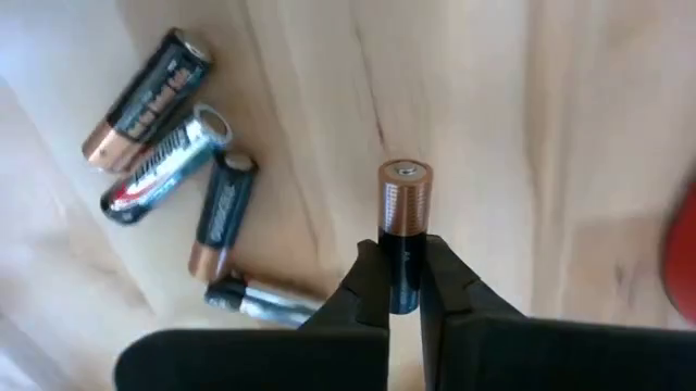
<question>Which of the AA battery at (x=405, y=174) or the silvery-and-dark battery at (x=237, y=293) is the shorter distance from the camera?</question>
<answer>Looks like the AA battery.</answer>
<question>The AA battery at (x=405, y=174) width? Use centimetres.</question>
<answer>I'd put it at 1.2 cm.</answer>
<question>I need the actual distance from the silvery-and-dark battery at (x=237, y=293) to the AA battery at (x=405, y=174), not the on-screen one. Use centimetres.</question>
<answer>8.6 cm</answer>
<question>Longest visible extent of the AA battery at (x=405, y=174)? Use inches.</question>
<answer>It's about 1.5 in long.</answer>
